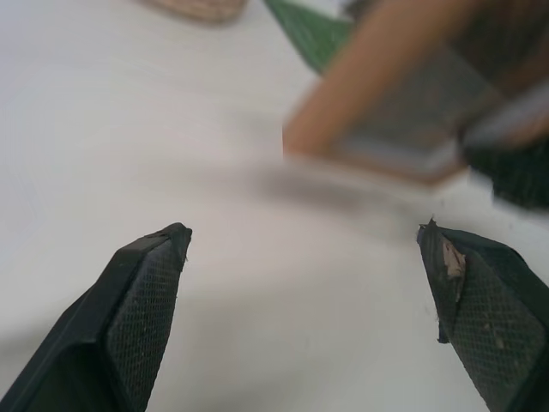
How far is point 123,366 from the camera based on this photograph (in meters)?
0.06

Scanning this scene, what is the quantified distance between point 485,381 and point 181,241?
0.08m

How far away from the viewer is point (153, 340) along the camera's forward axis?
7.6cm

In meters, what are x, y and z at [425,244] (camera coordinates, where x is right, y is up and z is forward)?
(0.044, -0.011, 0.098)

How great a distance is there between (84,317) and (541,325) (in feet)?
0.26

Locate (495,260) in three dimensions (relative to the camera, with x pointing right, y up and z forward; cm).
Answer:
(4.7, -1.1, 7.1)

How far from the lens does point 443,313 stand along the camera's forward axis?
0.284 ft

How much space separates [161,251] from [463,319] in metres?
0.07

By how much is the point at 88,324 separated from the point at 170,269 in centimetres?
3.1

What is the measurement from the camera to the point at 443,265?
8.7cm

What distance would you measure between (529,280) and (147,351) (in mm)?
80

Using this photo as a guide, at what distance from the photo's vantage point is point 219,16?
321mm

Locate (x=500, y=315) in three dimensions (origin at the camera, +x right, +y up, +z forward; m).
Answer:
(0.044, -0.021, 0.065)

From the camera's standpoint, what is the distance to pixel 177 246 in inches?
3.67

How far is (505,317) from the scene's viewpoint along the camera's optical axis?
64 millimetres

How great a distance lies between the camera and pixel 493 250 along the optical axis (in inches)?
2.90

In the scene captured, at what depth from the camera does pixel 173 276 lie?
0.300 ft
